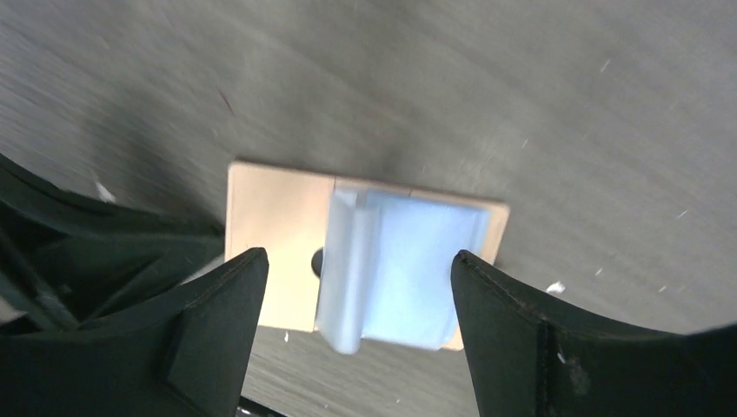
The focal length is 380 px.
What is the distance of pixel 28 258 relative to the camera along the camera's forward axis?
136 mm

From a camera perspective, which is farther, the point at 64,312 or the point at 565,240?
the point at 565,240

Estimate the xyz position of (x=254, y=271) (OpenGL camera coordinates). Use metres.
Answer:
(-0.039, -0.021, -0.134)

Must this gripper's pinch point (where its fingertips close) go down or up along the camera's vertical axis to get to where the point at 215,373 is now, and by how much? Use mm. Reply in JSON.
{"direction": "down", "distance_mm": 25}

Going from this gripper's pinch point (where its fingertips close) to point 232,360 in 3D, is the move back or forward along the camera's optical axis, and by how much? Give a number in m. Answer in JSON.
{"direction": "back", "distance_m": 0.038}

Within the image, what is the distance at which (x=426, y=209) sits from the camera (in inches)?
8.41

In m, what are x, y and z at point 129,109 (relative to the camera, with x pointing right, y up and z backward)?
(-0.126, 0.056, -0.199)

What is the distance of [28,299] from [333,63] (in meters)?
0.161

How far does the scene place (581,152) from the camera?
0.675 ft

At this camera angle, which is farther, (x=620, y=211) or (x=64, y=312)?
(x=620, y=211)

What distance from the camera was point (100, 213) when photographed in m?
0.169

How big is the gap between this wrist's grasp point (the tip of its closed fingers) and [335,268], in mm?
80

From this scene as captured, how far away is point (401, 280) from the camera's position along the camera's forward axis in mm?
230

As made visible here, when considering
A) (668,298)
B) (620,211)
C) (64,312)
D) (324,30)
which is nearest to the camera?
(64,312)

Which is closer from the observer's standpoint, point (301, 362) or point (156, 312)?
point (156, 312)

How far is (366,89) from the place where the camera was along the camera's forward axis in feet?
0.640

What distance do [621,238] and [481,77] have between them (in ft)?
0.430

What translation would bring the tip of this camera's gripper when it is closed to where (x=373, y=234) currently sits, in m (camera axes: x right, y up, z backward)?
(0.008, 0.006, -0.068)

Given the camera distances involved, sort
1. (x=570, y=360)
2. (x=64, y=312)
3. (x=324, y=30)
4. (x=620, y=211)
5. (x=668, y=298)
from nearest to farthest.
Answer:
(x=570, y=360)
(x=64, y=312)
(x=324, y=30)
(x=620, y=211)
(x=668, y=298)

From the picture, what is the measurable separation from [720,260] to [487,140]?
16.9 centimetres

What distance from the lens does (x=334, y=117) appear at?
0.657ft

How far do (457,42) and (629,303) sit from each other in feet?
0.652

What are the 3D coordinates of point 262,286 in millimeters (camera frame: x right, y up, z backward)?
(-39, -28, -146)

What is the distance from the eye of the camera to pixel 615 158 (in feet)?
0.678

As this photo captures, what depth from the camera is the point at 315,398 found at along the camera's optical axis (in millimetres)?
273

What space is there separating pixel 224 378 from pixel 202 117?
0.145 metres

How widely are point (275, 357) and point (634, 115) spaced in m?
0.263
